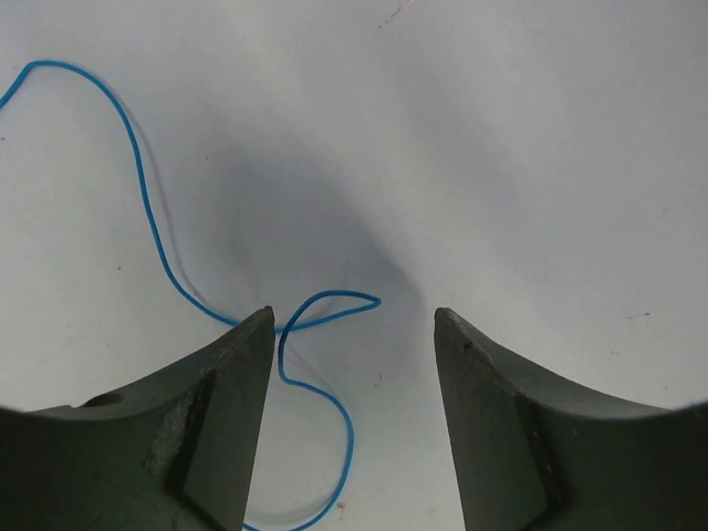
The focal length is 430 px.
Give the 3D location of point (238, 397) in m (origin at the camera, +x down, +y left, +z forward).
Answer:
(0.032, 0.029, 0.106)

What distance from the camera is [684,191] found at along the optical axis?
15.3 centimetres

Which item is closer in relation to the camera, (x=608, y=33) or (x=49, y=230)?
(x=608, y=33)

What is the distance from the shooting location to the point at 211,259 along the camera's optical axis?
0.169 meters

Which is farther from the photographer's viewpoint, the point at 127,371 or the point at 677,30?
the point at 127,371

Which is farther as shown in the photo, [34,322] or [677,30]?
[34,322]

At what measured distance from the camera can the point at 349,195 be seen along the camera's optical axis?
16.1cm

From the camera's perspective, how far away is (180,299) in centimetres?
17.3

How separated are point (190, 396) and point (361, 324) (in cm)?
9.6

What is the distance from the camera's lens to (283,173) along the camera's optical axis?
16.1 cm

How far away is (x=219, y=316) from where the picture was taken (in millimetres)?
173

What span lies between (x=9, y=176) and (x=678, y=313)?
264 mm

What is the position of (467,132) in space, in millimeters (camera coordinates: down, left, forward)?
(-49, -39, 154)

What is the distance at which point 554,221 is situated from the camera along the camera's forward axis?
15.8 cm

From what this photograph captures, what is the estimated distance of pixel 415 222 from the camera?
161mm

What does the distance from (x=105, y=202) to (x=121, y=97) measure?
0.132ft

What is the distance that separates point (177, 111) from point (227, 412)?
0.117m
